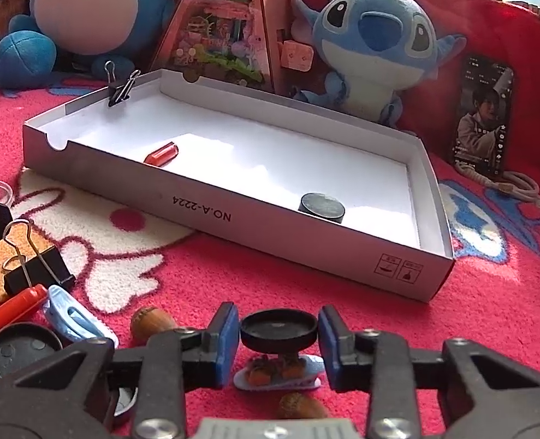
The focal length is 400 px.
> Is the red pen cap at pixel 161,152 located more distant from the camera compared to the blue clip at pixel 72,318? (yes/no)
Yes
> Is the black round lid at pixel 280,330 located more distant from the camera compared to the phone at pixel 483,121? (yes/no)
No
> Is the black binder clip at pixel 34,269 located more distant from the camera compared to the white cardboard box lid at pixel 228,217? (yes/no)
No
